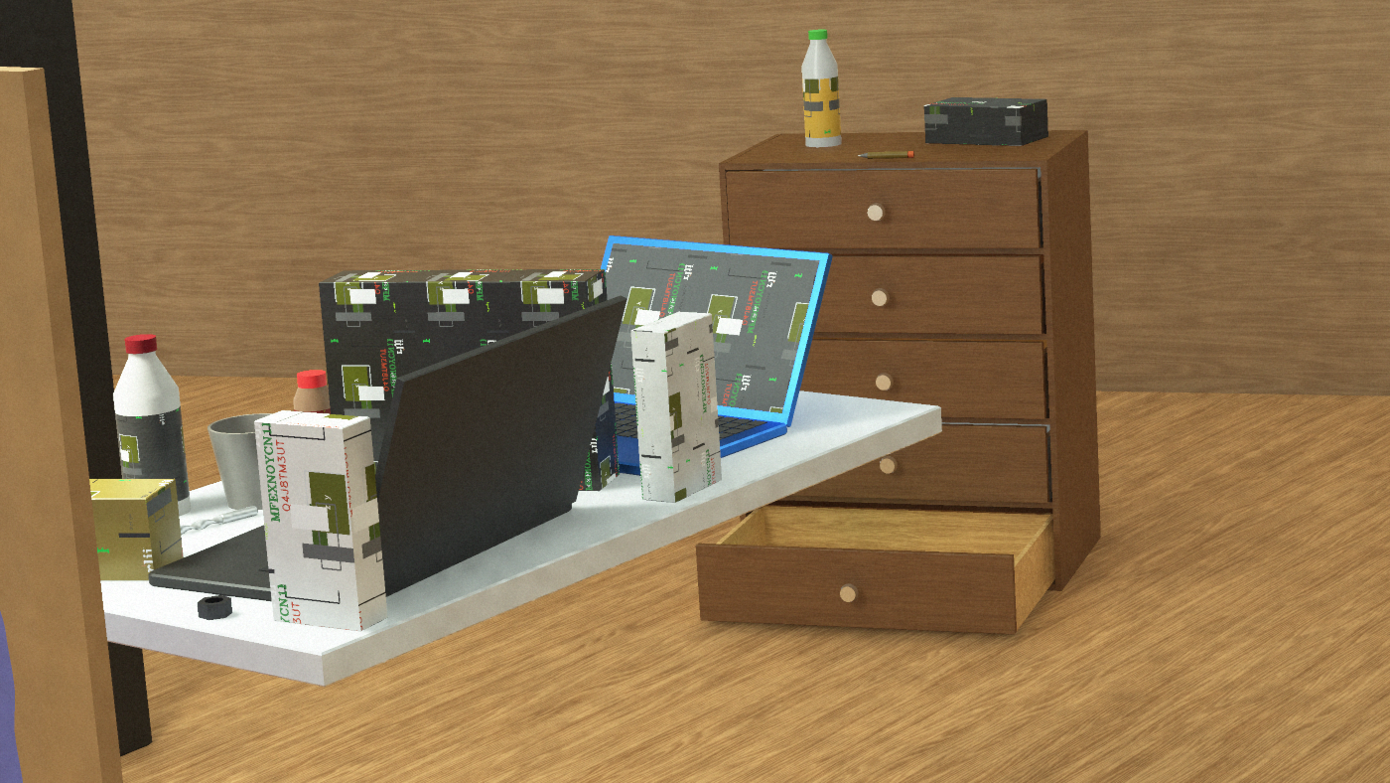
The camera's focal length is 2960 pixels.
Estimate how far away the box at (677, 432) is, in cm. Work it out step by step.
True size ≈ 17.5 cm
Endpoints: (670, 315), (682, 498)
Size in pixels = sqrt((682 - 670)^2 + (498 - 315)^2) = 183 px
Depth = focal length * true size / size in pixels = 2960 * 17.5 / 183 = 283.1 cm
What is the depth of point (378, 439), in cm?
294.1
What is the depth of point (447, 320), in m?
2.889
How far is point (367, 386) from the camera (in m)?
2.931
